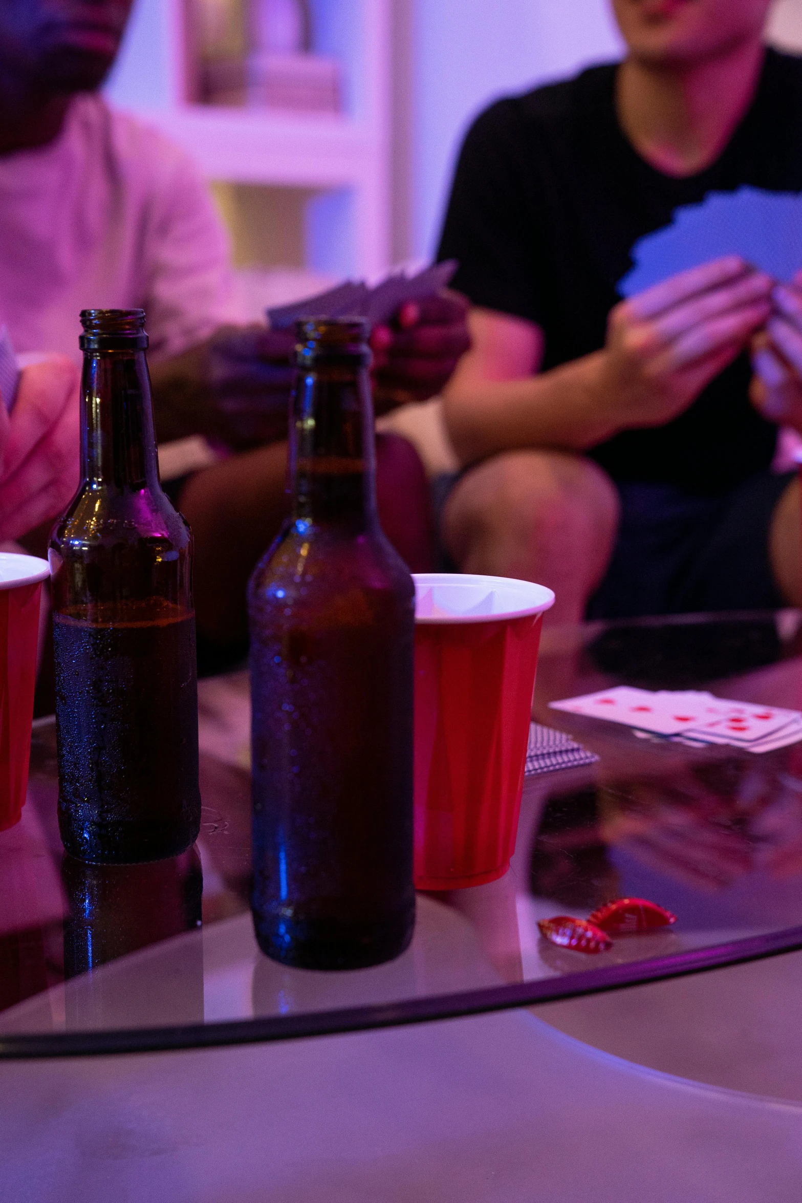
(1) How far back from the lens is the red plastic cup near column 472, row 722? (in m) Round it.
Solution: 0.68 meters
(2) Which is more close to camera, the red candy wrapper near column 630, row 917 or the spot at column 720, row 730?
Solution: the red candy wrapper near column 630, row 917
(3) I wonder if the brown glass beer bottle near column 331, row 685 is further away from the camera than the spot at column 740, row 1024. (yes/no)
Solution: no
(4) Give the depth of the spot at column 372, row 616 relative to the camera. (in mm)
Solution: 614 millimeters
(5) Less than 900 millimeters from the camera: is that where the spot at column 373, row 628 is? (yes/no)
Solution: yes
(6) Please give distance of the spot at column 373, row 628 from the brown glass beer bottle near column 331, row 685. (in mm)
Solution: 24 millimeters
